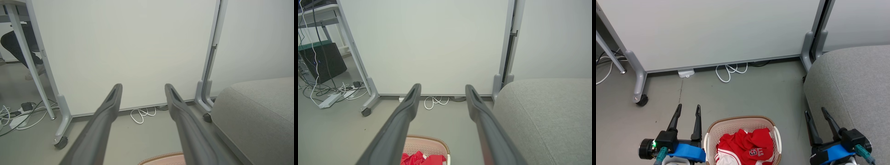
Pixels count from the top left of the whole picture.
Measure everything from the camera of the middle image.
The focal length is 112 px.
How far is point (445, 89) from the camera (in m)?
0.836
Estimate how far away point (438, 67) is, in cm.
76.1
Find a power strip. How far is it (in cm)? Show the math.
Position in the image: (329, 101)
Opposite edges: (321, 108), (340, 92)
Size in pixels = sqrt((340 - 321)**2 + (108 - 92)**2) = 25 px
Physical size ~ 21.5 cm
Distance = focal length * physical size / size in pixels = 112 * 21.5 / 25 = 96.3 cm
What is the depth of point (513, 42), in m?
0.619
